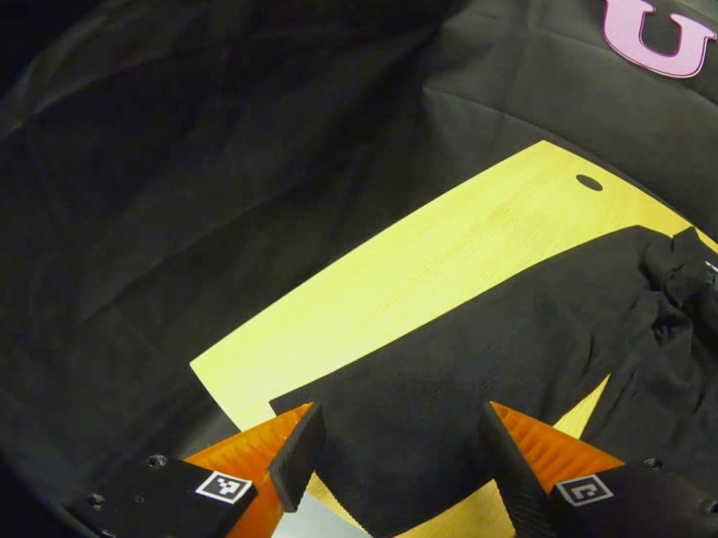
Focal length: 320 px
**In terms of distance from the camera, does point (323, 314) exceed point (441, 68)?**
no

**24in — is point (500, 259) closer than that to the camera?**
yes

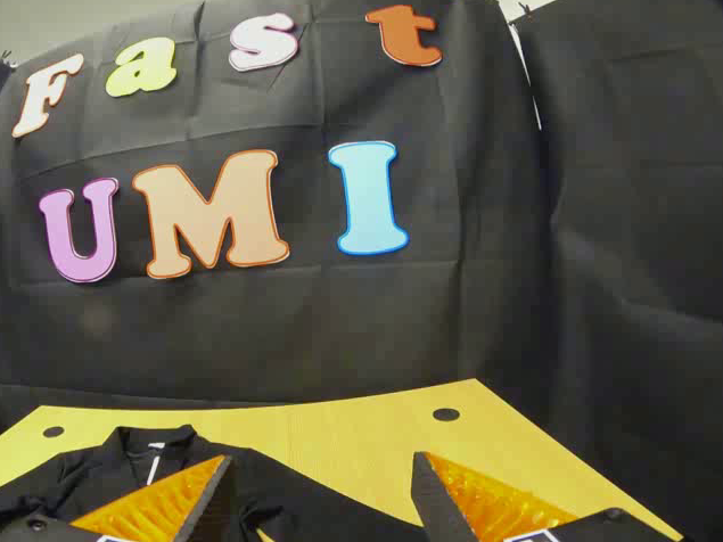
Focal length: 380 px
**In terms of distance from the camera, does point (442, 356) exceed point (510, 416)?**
yes

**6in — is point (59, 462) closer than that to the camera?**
no

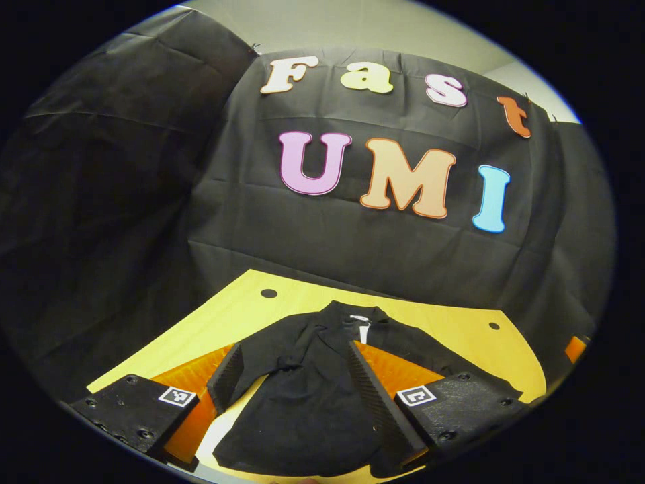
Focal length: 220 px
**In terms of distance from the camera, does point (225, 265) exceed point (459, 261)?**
yes

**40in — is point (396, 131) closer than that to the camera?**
yes

